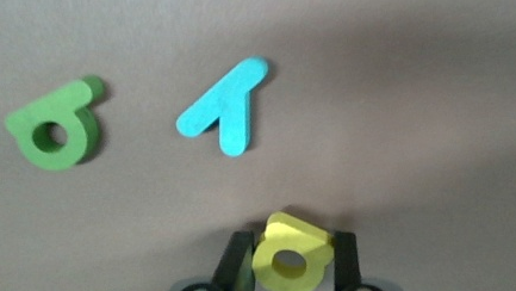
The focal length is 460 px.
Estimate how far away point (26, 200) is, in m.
0.164
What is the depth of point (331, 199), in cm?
16.2
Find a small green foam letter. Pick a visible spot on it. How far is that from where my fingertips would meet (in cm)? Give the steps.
Where the fingertips would meet: at (295, 262), depth ≈ 16.4 cm
Small green foam letter: at (62, 107), depth ≈ 14.7 cm
Ahead = object depth − fingertip depth = 14.7 − 16.4 = -1.7 cm
Right of the fingertips ≈ -7.4 cm
Down from the fingertips ≈ -5.6 cm
Distance = √(ahead² + right² + down²) = √((-1.7)² + (-7.4)² + (-5.6)²) = 9.4 cm
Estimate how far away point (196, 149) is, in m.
0.159
